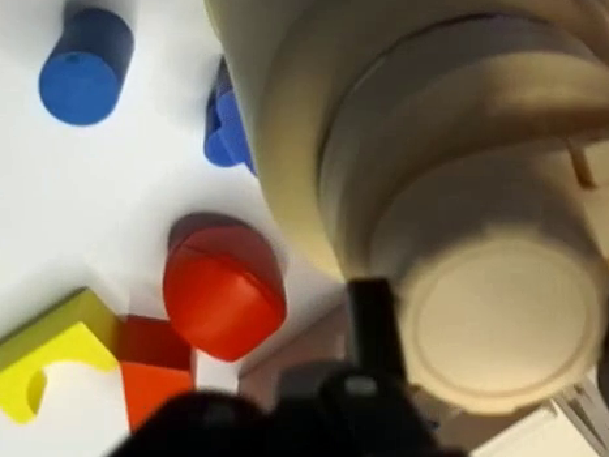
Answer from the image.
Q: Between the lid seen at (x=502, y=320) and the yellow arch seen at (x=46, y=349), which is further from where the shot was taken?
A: yellow arch
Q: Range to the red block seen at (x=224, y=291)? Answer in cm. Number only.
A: 42.0
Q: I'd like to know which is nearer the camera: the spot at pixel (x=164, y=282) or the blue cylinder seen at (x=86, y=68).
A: blue cylinder seen at (x=86, y=68)
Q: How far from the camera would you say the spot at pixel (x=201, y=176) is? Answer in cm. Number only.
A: 44.6
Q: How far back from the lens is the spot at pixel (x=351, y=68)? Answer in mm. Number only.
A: 201
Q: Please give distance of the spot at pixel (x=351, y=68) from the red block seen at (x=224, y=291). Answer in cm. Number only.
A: 23.2
